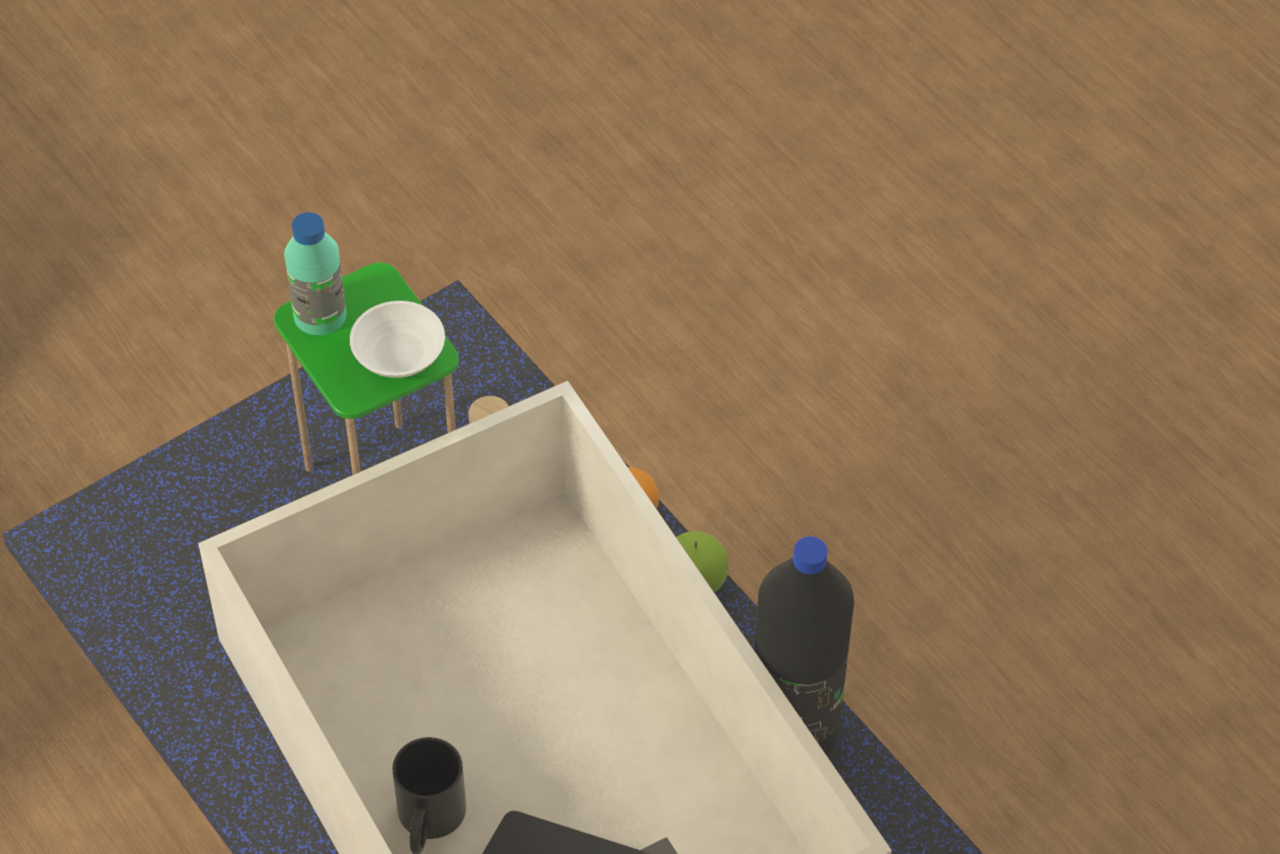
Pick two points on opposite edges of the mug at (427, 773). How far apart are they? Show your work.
Actual size ≈ 9.7 cm
Endpoints: (423, 737), (436, 838)
Size in pixels = √((436 - 423)² + (838 - 737)²) = 102 px
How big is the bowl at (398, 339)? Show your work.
Actual size ≈ 9.0 cm
Endpoints: (350, 339), (444, 339)
Size in pixels = 444 - 350 = 94 px
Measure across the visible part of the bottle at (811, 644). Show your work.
Actual size ≈ 8.6 cm
Endpoints: (755, 638), (848, 649)
Size in pixels = √((848 - 755)² + (649 - 638)²) = 94 px
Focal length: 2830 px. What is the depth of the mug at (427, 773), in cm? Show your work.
Depth = focal length × actual size / size in pixels = 2830 × 9.7 / 102 = 269.1 cm
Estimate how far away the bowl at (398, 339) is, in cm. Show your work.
Depth = focal length × actual size / size in pixels = 2830 × 9.0 / 94 = 271.0 cm
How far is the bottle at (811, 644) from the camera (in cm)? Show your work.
Depth = focal length × actual size / size in pixels = 2830 × 8.6 / 94 = 258.9 cm
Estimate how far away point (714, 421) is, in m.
3.84
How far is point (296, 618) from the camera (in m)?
2.84
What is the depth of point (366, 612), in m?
2.85
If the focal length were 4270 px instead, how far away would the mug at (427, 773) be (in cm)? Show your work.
Depth = focal length × actual size / size in pixels = 4270 × 9.7 / 102 = 406.1 cm
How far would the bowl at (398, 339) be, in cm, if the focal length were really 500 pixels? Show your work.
Depth = focal length × actual size / size in pixels = 500 × 9.0 / 94 = 47.9 cm
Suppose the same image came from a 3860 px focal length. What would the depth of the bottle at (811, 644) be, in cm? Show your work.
Depth = focal length × actual size / size in pixels = 3860 × 8.6 / 94 = 353.1 cm
